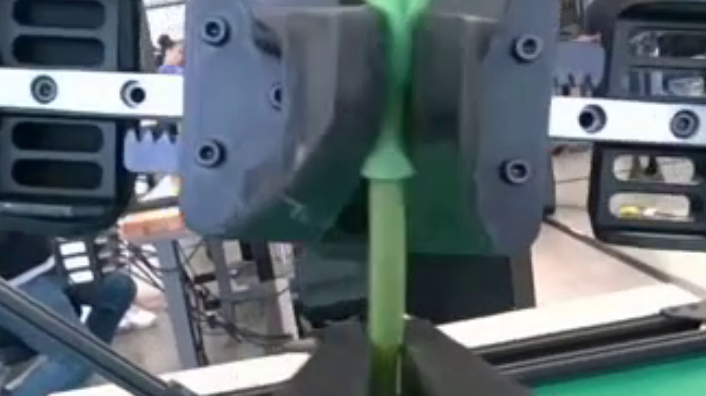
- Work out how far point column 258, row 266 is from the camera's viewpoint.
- The camera is 132.4 inches from point column 258, row 266.
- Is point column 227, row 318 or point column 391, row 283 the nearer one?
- It's point column 391, row 283.
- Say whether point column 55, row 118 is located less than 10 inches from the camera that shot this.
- Yes
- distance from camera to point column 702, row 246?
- That's 6.7 inches.
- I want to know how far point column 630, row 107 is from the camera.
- I'd estimate 6.2 inches.
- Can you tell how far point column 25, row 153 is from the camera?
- Roughly 6.2 inches.
